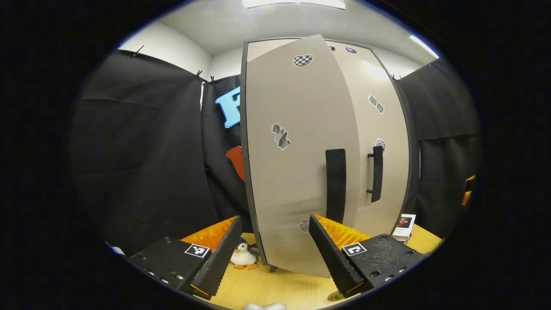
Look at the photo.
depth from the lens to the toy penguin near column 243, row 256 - 47cm.
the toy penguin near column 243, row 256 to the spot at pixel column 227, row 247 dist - 59cm.
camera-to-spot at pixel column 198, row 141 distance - 83cm.
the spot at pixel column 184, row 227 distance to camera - 61cm.
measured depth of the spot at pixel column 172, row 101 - 59cm.
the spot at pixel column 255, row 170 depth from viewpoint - 33cm.
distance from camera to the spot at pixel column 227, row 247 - 8cm.
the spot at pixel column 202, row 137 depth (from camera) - 89cm.
